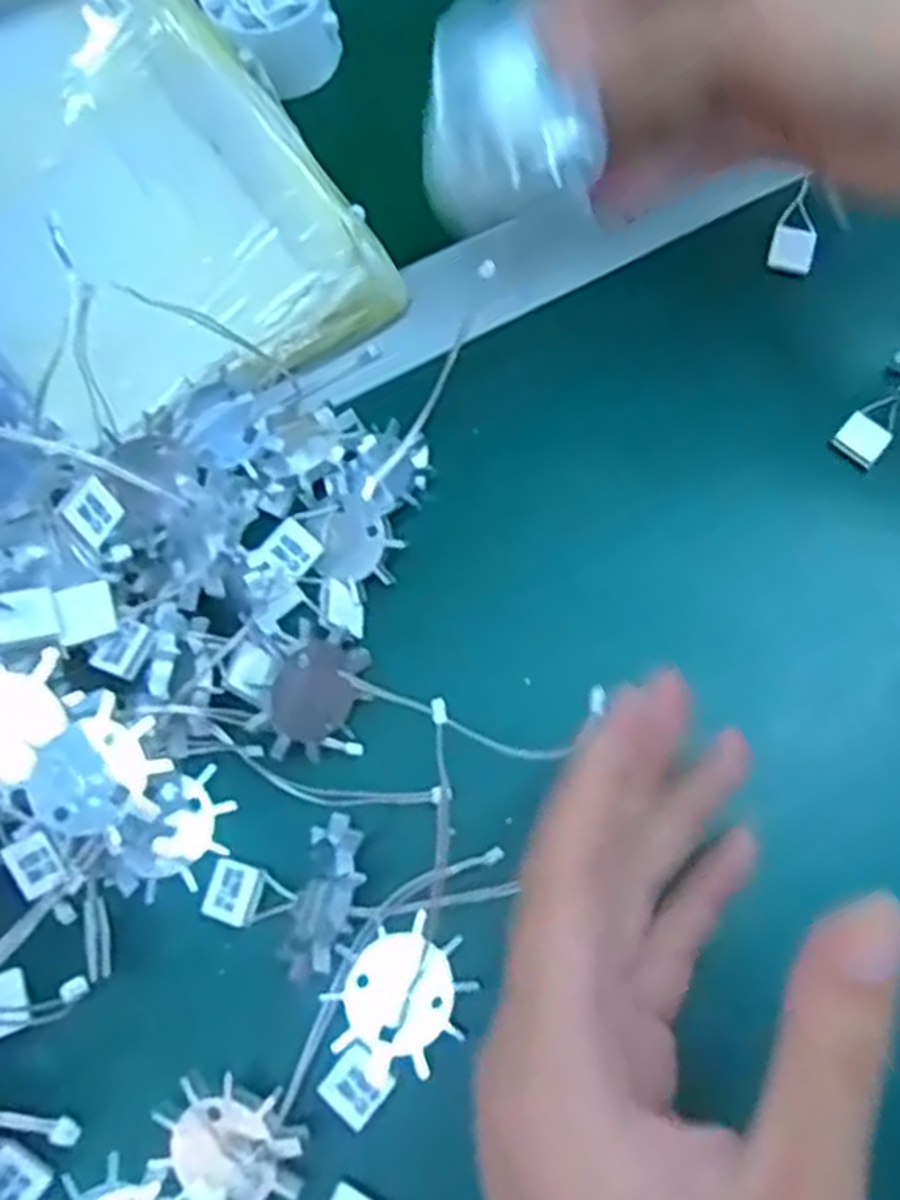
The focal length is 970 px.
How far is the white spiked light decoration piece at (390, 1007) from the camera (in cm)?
26.6
